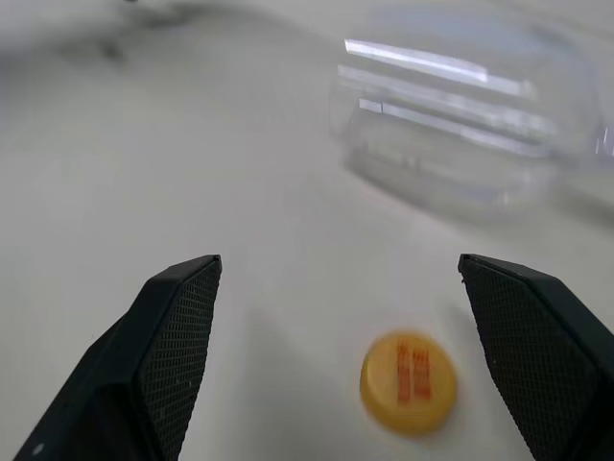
* **the yellow cap camera range:** 12 cm
* **required jaw opening for the yellow cap:** 3 cm
